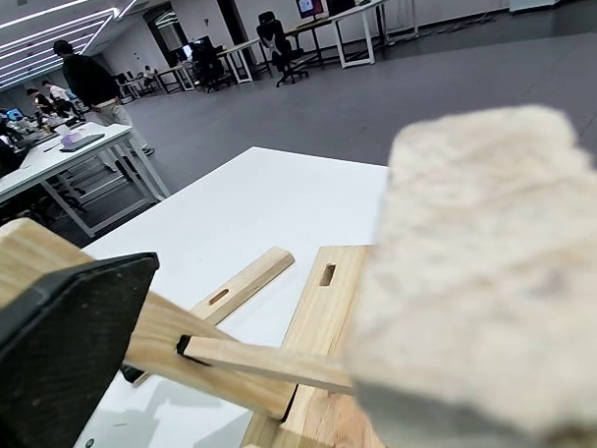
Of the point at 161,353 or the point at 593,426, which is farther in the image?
the point at 161,353

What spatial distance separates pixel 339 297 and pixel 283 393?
105 millimetres

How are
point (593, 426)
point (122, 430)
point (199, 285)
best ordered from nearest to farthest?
point (593, 426), point (122, 430), point (199, 285)

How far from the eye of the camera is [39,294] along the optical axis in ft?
0.224

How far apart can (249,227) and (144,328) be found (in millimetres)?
356

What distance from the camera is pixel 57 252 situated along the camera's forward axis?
13.9cm

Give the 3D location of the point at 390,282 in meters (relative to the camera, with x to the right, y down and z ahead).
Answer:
(0.016, 0.010, 0.051)

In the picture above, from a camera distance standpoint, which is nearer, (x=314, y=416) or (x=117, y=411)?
(x=314, y=416)

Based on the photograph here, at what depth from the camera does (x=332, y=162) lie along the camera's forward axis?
59.9 cm

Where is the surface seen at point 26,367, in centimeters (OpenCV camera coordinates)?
(-5.5, 2.9, 5.9)

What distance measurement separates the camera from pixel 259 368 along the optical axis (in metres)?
0.144

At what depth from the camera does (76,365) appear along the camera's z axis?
0.231ft

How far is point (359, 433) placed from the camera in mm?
193

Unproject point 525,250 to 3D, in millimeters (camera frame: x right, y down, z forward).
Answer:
(35, 4, 45)

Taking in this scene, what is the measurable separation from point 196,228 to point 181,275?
13.2cm

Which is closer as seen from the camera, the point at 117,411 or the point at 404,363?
the point at 404,363

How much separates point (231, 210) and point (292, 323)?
34.3cm

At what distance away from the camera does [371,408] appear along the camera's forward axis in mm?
46

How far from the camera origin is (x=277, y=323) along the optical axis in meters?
0.326

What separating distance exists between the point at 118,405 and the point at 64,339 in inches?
12.63

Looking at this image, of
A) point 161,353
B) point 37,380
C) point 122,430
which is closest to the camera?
point 37,380

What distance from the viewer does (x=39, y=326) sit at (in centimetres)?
6.3
